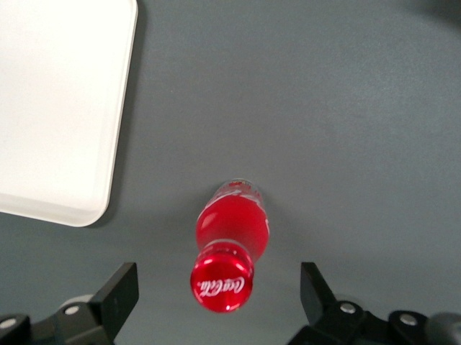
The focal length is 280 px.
[INFO] the tray at pixel (66, 49) target offset from the fingertips (inches; positive means right and down and forward): (-6.7, -6.5, +6.3)
[INFO] the bottle at pixel (233, 224) depth estimate (inches): 6.4
[INFO] the bottle at pixel (233, 224) lateral offset from jaws (inches; count right as positive): +0.4
